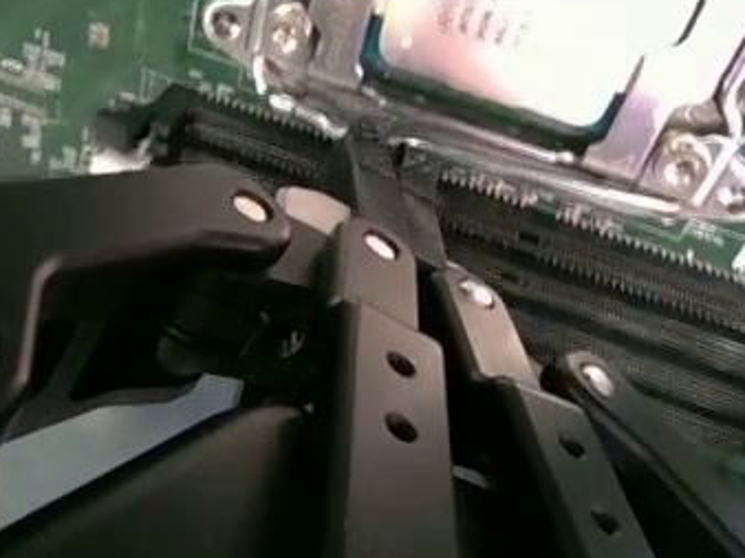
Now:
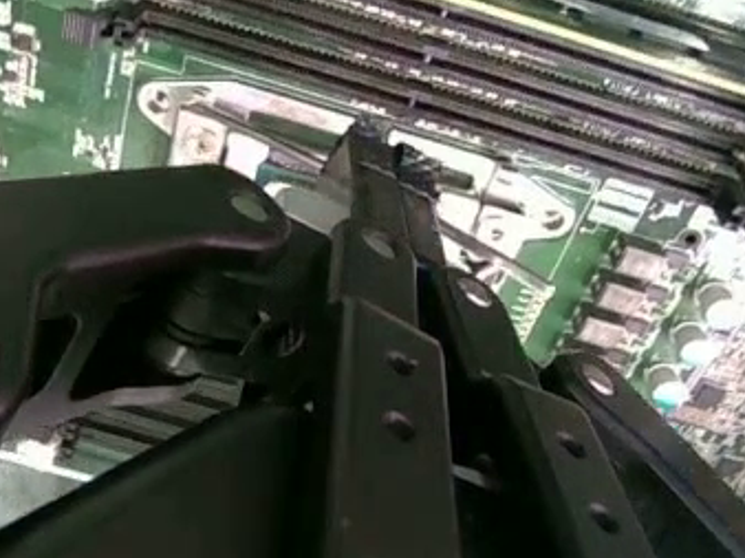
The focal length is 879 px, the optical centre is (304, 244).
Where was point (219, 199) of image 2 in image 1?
on the gripper
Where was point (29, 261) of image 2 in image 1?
on the gripper
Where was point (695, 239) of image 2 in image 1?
out of view
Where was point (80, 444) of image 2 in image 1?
hidden
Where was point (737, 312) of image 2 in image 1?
out of view
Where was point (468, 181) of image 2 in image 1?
out of view
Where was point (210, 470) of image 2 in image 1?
on the gripper
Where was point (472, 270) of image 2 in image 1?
out of view
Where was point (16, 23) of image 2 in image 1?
out of view
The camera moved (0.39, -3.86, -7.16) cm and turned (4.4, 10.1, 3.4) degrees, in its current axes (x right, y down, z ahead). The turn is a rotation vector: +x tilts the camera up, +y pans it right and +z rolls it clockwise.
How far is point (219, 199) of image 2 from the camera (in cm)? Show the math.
Match in image 1: it moves with the camera, so can't triangulate
Depth by eye ≈ 11.1 cm
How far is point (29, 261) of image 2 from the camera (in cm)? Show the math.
Match in image 1: it moves with the camera, so can't triangulate
Depth by eye ≈ 8.4 cm
